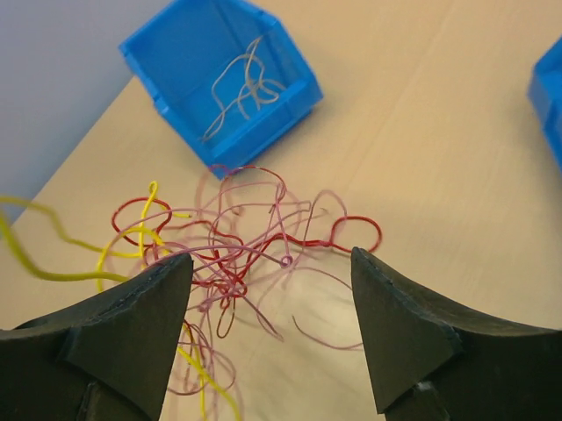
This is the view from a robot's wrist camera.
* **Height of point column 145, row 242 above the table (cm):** 0.0
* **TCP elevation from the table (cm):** 16.8
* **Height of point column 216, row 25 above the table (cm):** 6.0
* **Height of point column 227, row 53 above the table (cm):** 1.8
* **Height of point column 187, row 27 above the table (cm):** 8.0
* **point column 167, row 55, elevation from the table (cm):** 6.8
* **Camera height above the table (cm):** 29.5
